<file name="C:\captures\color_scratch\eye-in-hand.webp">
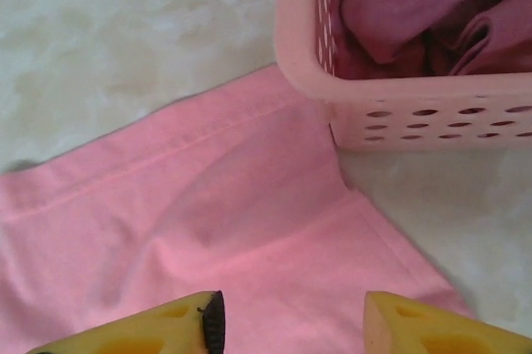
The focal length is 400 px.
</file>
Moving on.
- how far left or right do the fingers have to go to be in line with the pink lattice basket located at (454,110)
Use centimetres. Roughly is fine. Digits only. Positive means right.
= +5
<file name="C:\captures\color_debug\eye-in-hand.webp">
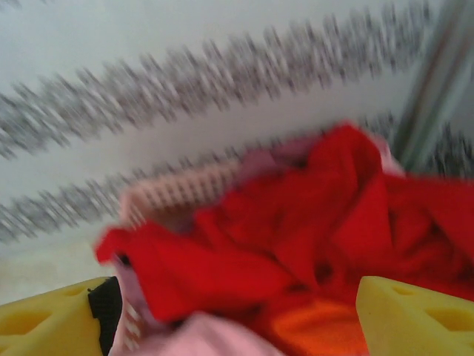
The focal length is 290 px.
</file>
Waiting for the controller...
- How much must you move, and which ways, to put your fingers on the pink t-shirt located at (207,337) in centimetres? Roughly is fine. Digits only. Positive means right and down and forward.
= (-2, +13, +8)
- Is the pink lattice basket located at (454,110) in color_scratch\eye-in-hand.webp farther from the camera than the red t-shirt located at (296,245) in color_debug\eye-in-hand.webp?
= nope
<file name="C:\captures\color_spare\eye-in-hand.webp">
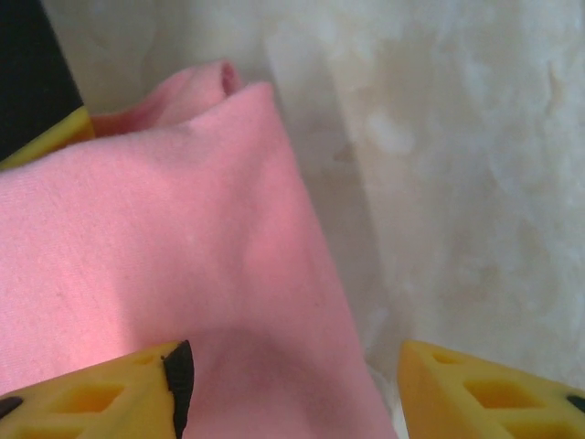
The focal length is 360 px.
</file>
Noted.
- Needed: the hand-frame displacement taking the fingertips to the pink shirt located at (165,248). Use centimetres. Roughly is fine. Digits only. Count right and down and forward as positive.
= (-5, -1, +4)
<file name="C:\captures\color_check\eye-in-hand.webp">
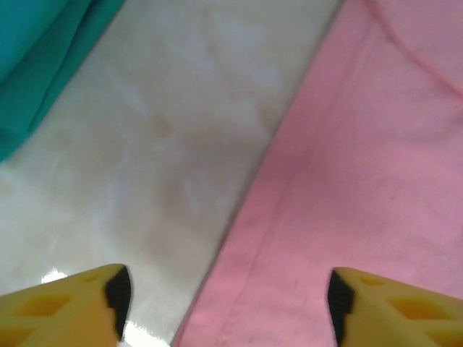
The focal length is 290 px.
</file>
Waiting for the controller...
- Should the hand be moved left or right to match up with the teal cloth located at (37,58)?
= left
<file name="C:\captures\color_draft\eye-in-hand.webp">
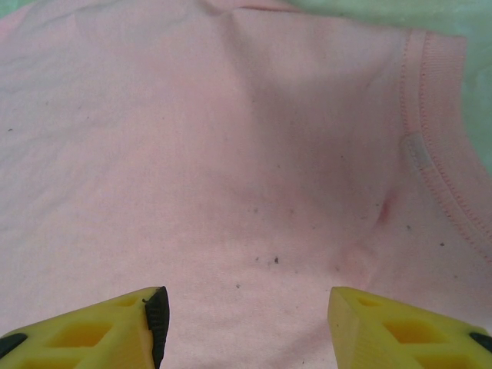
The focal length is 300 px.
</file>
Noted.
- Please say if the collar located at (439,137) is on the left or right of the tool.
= right
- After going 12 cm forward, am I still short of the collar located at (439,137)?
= nope
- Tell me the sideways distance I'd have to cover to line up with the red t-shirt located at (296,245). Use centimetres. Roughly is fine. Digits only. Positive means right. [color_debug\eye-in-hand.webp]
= +5
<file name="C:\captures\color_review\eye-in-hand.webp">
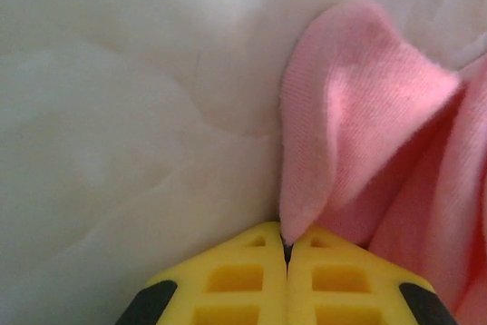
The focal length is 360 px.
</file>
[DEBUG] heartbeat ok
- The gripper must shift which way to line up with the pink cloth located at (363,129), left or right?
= right
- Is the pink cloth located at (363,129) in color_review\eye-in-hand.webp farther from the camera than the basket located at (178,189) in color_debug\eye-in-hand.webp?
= nope
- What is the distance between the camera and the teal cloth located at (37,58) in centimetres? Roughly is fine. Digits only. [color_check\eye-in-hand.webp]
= 11
